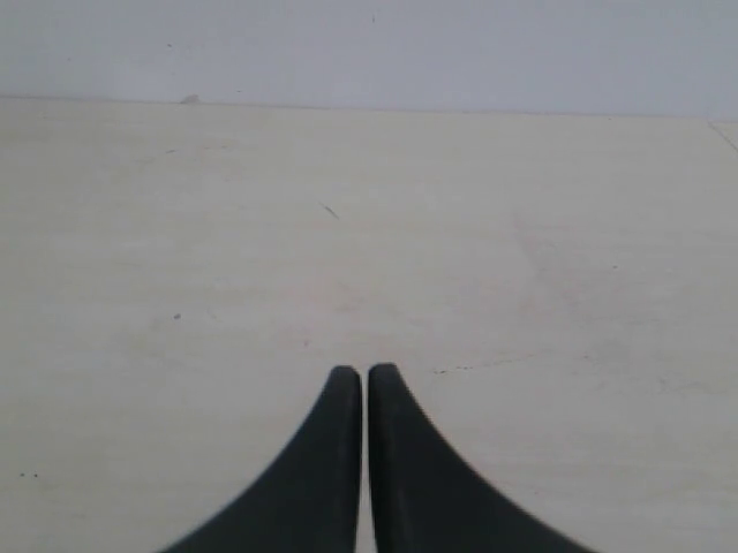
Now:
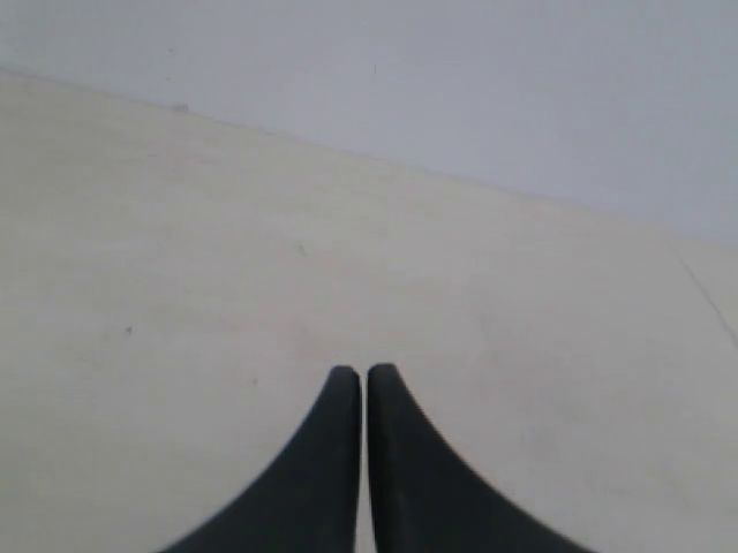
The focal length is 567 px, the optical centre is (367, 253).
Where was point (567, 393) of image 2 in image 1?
[628, 300]
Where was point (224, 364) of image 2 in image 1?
[274, 331]
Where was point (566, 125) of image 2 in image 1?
[586, 20]
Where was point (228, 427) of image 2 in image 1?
[289, 390]
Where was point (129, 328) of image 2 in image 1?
[179, 313]
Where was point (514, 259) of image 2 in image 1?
[553, 175]
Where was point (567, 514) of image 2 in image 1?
[644, 420]
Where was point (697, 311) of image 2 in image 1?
out of view
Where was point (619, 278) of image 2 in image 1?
[670, 172]
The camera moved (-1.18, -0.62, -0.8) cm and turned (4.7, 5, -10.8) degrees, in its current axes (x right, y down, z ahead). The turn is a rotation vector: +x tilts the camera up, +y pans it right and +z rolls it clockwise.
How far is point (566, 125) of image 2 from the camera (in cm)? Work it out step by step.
In image 1: (586, 20)
Lens distortion: small
Without the rotation = (586, 20) rotated by (-4.7, -5, 10.8) degrees = (559, 116)
Shift in y = 116 − 125 = -9 px, too small to triangulate
Estimated depth ≈ 62.4 cm
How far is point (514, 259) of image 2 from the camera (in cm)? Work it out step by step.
In image 1: (553, 175)
Lens distortion: small
Without the rotation = (553, 175) rotated by (-4.7, -5, 10.8) degrees = (506, 254)
Shift in x = 506 − 514 = -8 px, too small to triangulate
Estimated depth ≈ 57.7 cm
